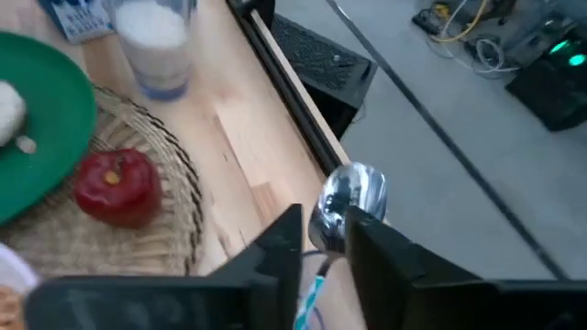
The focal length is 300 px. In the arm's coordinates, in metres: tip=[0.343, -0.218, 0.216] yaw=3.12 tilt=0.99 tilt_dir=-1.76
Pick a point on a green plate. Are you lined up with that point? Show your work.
Green plate: pixel (51, 83)
Going straight down, the gripper lands at: (251, 313)
Offset right in the picture ≈ -0.247 m
Offset up in the picture ≈ 0.216 m
Picture right, in the arm's axes = (cos(yaw), sin(yaw)) = (cos(3.12), sin(3.12)) = (-1.000, 0.022)
Picture up, in the arm's axes = (-sin(yaw), cos(yaw)) = (-0.022, -1.000)
Move = offset right × picture right + offset up × picture up = -0.247 × (-1.000, 0.022) + 0.216 × (-0.022, -1.000) = (0.242, -0.221) m
Goal = tip + move = (0.343, -0.218) + (0.242, -0.221) = (0.585, -0.439) m
Length of the move = √(0.242² + (-0.221)²) = 0.328 m
Lined up (within 0.02 m)? 0.328 ≥ 0.02, so no
